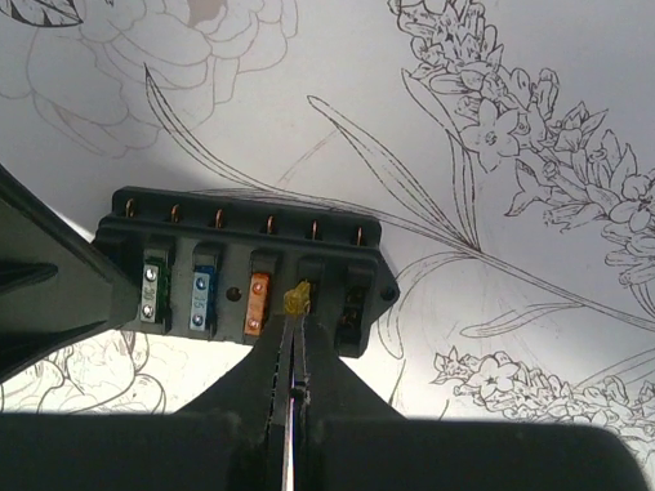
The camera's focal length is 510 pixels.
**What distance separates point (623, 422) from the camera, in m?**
0.210m

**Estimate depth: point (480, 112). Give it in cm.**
17.7cm

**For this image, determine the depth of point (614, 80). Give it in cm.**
17.7cm

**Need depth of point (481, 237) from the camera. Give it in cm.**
18.8cm

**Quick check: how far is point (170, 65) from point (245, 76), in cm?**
2.5cm

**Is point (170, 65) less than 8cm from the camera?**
no

